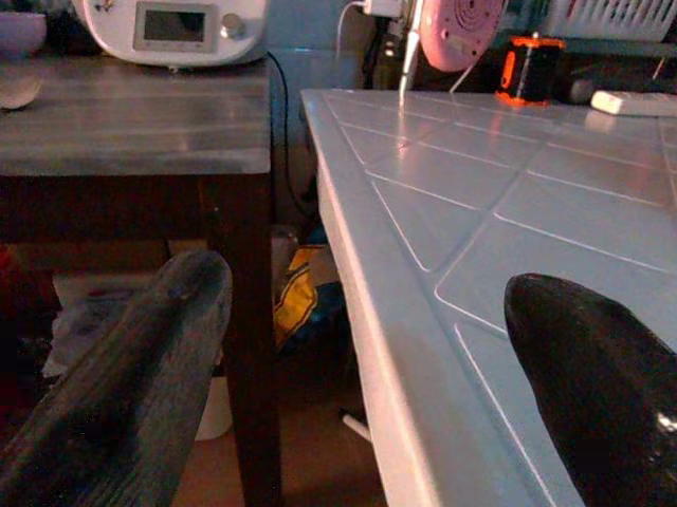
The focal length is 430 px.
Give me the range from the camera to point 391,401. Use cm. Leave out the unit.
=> 14.8
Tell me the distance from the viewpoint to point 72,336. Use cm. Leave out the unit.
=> 82.3
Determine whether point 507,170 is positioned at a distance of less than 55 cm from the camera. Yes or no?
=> yes
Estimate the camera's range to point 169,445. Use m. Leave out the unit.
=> 0.069
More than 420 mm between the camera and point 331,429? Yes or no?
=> yes
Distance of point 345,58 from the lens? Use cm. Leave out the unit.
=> 92.6
